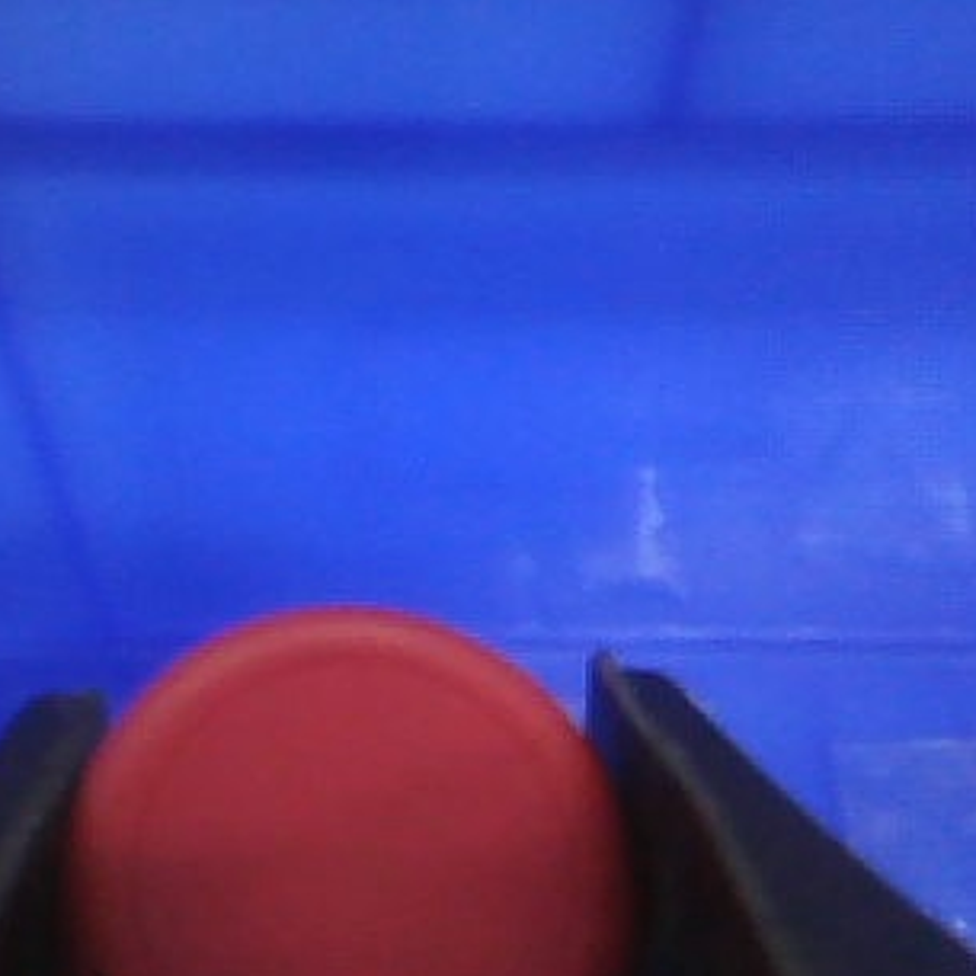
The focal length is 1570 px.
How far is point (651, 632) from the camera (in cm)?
24.8
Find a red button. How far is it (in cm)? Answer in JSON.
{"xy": [350, 884], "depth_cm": 9.9}
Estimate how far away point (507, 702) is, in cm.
10.5
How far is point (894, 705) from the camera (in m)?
0.252
